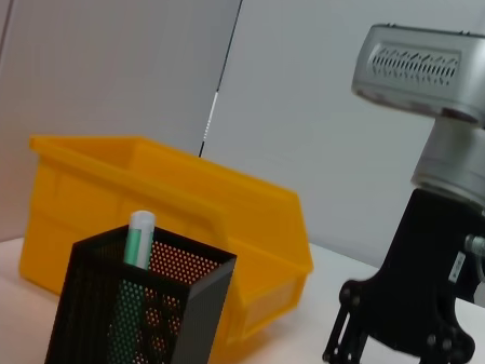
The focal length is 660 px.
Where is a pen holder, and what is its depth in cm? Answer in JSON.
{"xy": [133, 326], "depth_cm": 35.2}
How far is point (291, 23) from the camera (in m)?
0.922
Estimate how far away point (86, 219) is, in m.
0.516
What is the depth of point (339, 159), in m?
0.906
